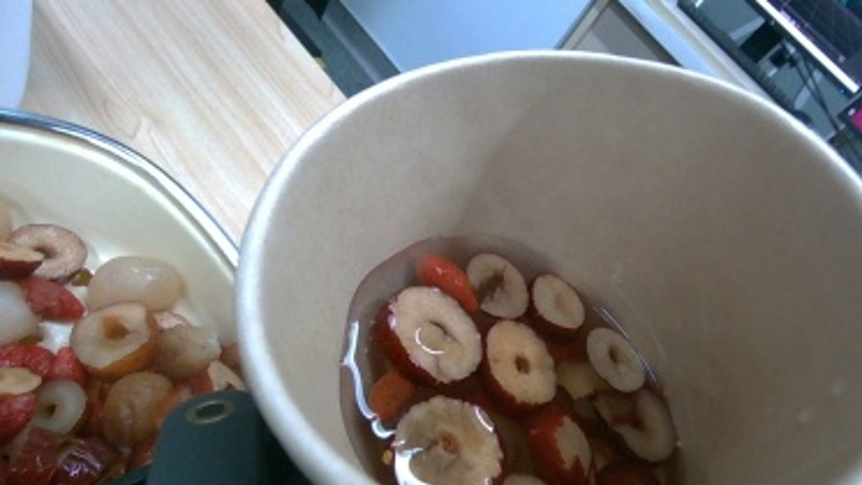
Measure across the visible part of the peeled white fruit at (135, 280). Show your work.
Physical size ≈ 1.2 cm
Endpoints: (135, 300), (137, 256)
Size in pixels = √((137 − 135)² + (300 − 256)²) = 44 px
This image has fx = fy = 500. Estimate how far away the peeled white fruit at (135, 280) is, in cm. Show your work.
Distance = focal length × physical size ÷ size in pixels = 500 × 1.2 ÷ 44 = 13.6 cm
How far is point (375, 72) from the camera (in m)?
1.740
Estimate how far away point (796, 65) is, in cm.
148.3
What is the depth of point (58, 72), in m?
0.292
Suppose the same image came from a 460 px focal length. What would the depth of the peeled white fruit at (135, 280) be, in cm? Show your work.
Distance = focal length × physical size ÷ size in pixels = 460 × 1.2 ÷ 44 = 12.5 cm
